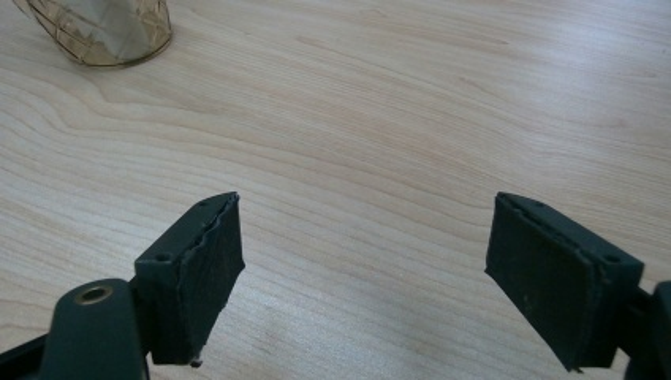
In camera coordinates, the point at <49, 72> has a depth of 21.3 centimetres.
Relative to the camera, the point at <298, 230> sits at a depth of 15.3 centimetres.
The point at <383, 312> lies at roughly 13.3 centimetres from the camera.
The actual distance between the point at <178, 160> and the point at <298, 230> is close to 7.5 centimetres.
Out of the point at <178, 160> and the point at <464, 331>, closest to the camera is the point at <464, 331>.
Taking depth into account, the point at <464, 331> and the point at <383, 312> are 3.1 centimetres apart.
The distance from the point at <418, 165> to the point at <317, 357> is 10.3 centimetres.
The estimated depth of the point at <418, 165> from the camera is 17.7 centimetres.
